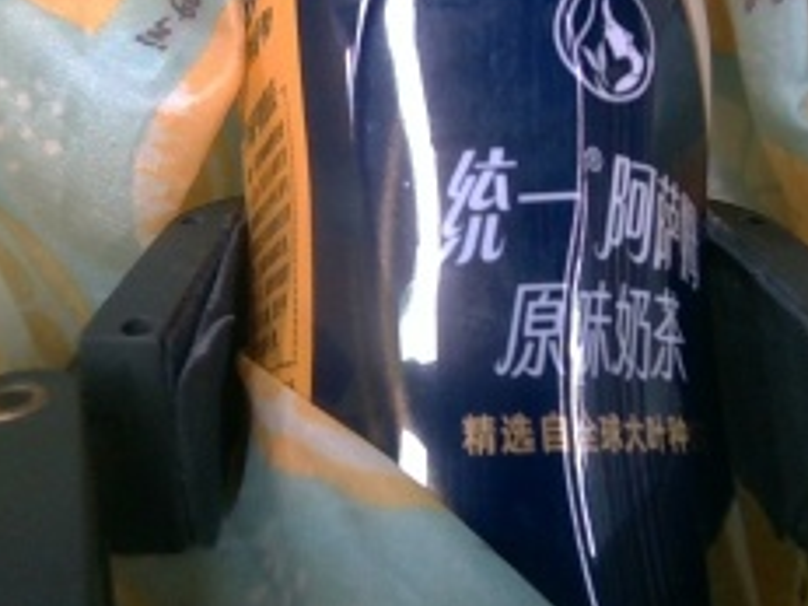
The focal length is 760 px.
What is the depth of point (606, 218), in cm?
7.4
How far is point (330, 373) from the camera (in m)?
0.07
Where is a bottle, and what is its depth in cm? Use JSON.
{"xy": [477, 85], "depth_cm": 7.4}
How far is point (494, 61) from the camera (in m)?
0.07
